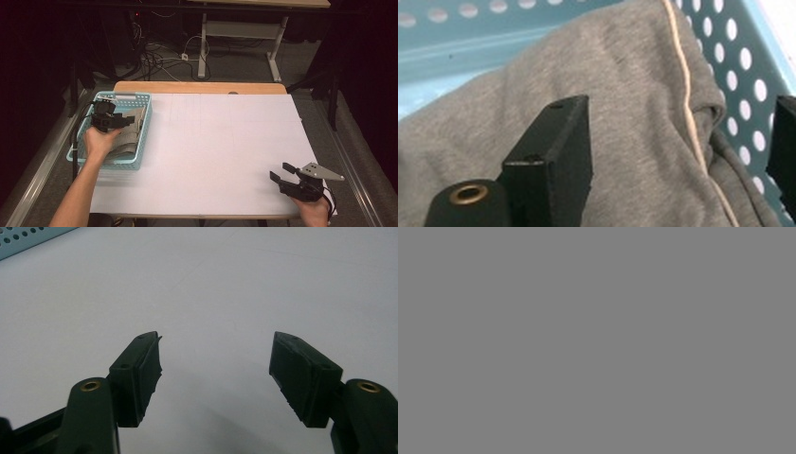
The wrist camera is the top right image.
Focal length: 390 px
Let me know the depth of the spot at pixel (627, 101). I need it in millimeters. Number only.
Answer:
169
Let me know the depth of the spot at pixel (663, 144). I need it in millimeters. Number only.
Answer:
157
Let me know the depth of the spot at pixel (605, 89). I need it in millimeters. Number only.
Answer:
168
